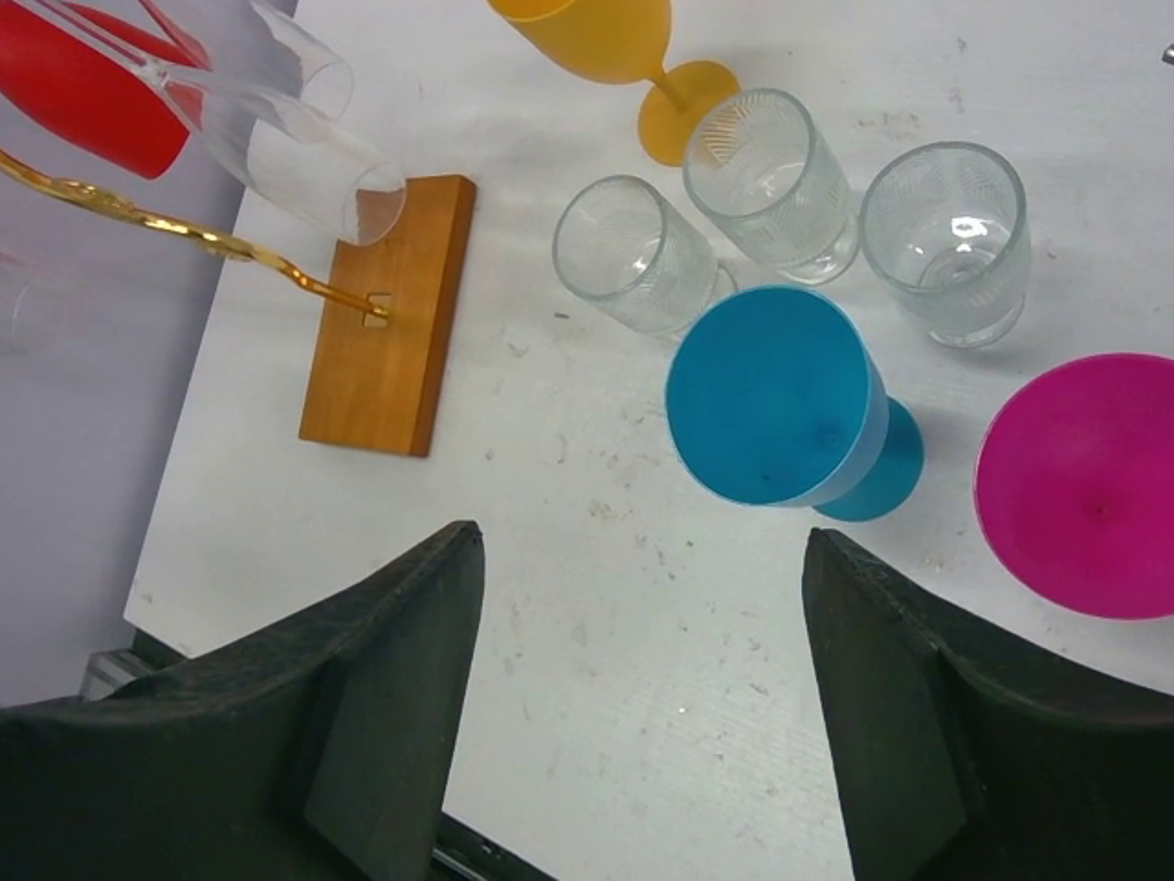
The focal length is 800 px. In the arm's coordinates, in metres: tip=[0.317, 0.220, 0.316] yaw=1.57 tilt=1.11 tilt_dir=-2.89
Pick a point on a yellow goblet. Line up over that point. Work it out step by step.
Yellow goblet: pixel (600, 37)
Spot straight below the gripper: (917, 566)
Error right in the picture ≈ -0.117 m
Error up in the picture ≈ 0.264 m
Picture right, in the arm's axes = (cos(yaw), sin(yaw)) = (cos(1.57), sin(1.57)) = (0.001, 1.000)
Picture up, in the arm's axes = (-sin(yaw), cos(yaw)) = (-1.000, 0.001)
Move = error right × picture right + error up × picture up = -0.117 × (0.001, 1.000) + 0.264 × (-1.000, 0.001) = (-0.264, -0.117) m
New position = tip + move = (0.317, 0.220) + (-0.264, -0.117) = (0.053, 0.103) m
Distance to move = √((-0.264)² + (-0.117)²) = 0.289 m
Already lined up (within 0.02 m)? 0.289 ≥ 0.02, so no
